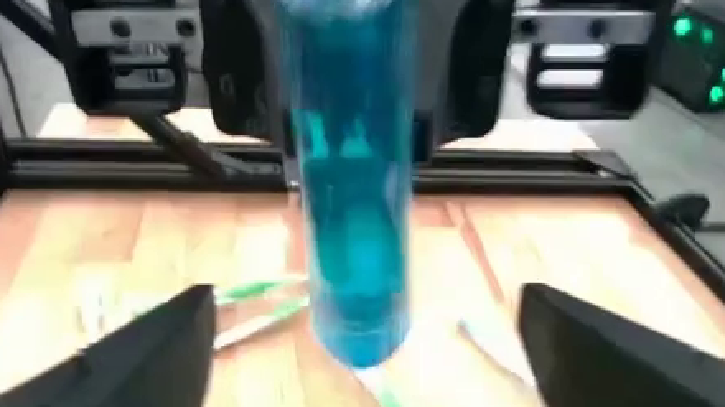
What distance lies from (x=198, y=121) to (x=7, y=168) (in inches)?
9.19

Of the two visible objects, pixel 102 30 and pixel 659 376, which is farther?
pixel 102 30

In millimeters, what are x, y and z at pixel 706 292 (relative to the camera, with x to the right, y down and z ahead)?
(348, 91, 564)

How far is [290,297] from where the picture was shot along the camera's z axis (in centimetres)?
46.6

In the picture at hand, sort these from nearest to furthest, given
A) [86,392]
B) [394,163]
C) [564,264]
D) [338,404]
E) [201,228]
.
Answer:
[86,392]
[394,163]
[338,404]
[201,228]
[564,264]

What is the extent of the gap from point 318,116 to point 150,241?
464 millimetres

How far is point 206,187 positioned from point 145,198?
64 mm

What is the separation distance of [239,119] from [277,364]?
0.963 ft

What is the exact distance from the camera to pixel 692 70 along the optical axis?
3329 millimetres

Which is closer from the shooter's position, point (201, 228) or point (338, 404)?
point (338, 404)

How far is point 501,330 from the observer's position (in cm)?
47.6

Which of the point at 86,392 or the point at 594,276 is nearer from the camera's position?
the point at 86,392

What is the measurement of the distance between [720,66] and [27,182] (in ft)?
11.900

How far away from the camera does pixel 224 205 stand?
55.7 centimetres

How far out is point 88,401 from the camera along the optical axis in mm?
58

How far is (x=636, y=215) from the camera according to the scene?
66.2cm

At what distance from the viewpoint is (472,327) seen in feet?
1.535

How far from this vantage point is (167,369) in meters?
0.077

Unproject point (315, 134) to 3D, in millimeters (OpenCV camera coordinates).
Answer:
(-7, -10, 80)

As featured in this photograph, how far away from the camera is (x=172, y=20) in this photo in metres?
0.159

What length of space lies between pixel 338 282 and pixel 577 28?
0.118 meters

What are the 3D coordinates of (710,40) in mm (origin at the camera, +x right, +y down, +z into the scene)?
(1984, -931, 3212)

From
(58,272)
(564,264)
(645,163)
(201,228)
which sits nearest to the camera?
(58,272)
